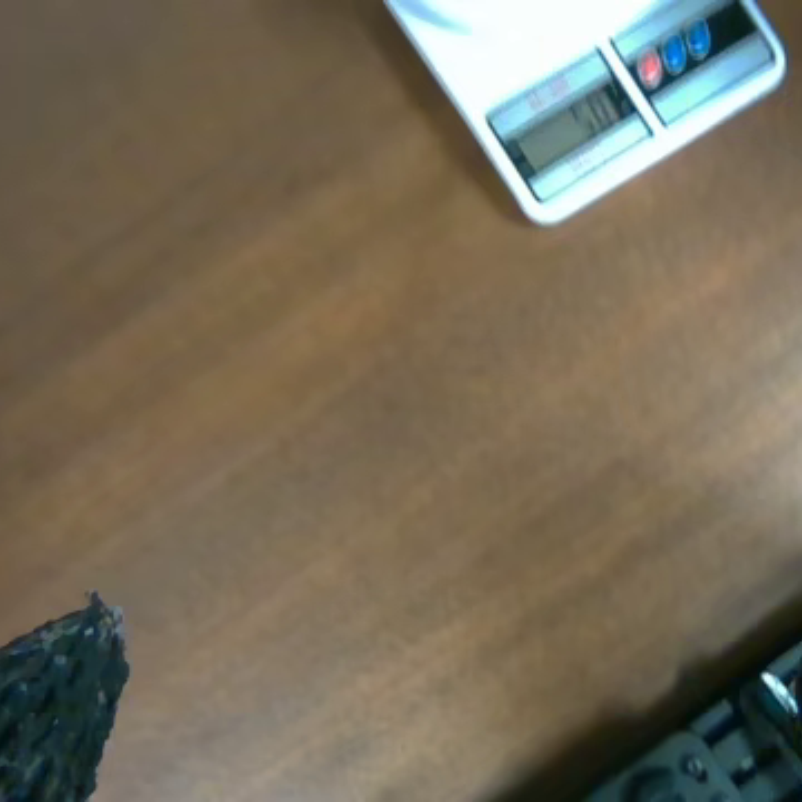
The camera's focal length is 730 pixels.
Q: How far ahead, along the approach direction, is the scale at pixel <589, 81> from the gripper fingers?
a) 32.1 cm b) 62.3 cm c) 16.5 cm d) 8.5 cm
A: a
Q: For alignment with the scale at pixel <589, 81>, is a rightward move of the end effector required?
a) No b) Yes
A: b
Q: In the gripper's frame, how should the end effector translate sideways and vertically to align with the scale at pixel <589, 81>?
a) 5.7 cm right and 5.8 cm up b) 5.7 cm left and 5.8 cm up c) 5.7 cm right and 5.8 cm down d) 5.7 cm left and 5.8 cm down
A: a
